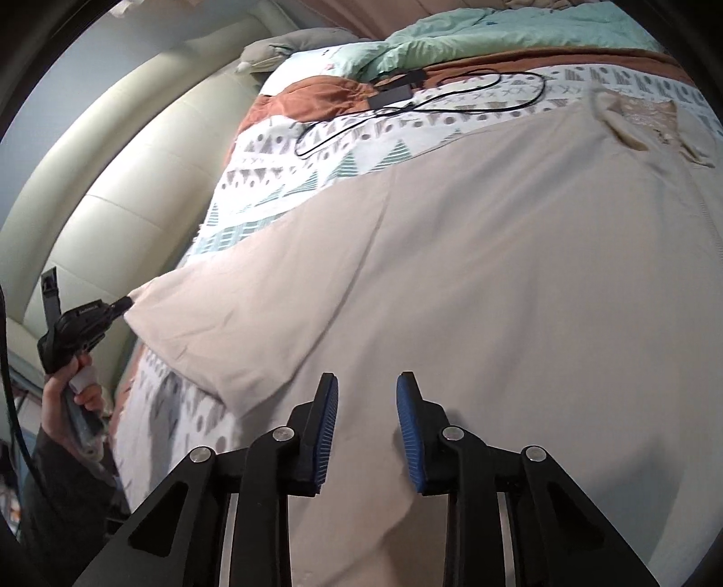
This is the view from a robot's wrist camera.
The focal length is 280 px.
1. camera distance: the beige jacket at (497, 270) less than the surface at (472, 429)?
Nope.
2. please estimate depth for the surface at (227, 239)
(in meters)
About 0.473 m.
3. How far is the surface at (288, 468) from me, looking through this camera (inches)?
About 2.6 in.
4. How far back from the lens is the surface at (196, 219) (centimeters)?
About 69.9 cm.
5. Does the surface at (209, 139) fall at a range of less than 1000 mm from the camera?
Yep.
